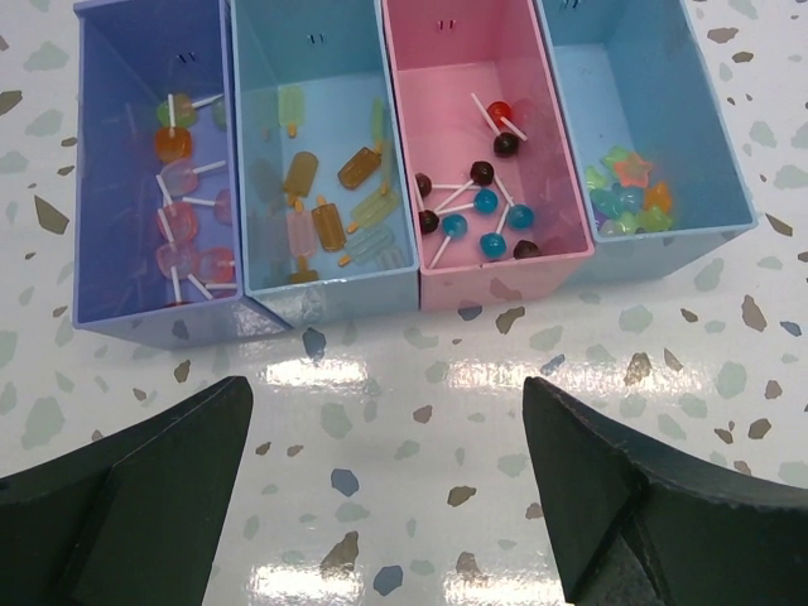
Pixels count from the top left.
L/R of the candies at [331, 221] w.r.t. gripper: left
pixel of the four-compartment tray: [505, 270]
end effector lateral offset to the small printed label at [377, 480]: not in frame
